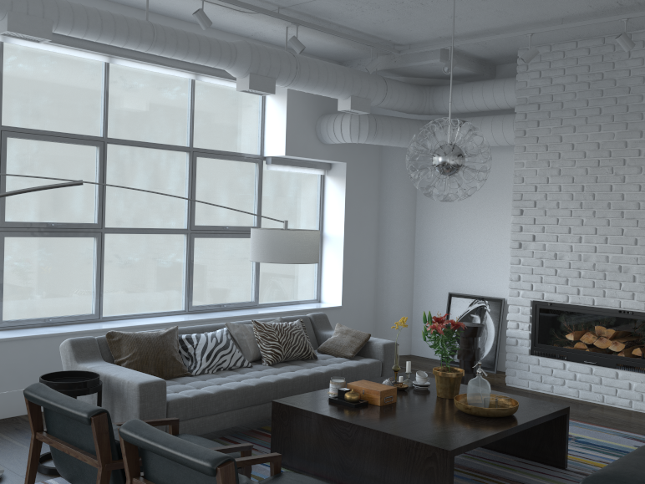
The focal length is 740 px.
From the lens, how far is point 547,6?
5.66m

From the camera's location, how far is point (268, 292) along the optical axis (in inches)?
1152

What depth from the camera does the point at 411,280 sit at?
8.56 meters

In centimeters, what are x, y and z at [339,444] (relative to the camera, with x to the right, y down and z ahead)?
(10, 115, 422)

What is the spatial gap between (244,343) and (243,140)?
22.9m

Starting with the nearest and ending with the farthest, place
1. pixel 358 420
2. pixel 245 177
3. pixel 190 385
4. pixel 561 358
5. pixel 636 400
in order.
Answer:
pixel 358 420 < pixel 190 385 < pixel 636 400 < pixel 561 358 < pixel 245 177

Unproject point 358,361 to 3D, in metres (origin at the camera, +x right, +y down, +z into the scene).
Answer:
(0.28, 0.96, 5.95)

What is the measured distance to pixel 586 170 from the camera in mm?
6569

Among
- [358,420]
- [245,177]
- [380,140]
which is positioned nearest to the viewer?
[358,420]

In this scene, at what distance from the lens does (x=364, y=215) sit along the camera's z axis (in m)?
8.37

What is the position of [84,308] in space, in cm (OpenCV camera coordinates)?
(-716, 199, 2234)

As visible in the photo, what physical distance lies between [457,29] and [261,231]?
3.10 m

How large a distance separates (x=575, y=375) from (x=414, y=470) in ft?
10.9

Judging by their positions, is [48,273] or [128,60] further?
[48,273]

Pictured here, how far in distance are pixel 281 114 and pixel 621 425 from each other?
4199 mm

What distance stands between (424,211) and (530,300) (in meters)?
1.93

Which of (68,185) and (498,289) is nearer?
(68,185)

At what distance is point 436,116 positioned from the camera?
8361 mm

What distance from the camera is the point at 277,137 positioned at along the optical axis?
24.6 feet

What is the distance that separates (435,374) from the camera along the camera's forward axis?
481 cm

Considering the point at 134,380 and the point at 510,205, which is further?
the point at 510,205

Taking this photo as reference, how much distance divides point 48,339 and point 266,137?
3057mm

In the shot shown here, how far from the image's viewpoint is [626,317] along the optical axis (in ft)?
20.8
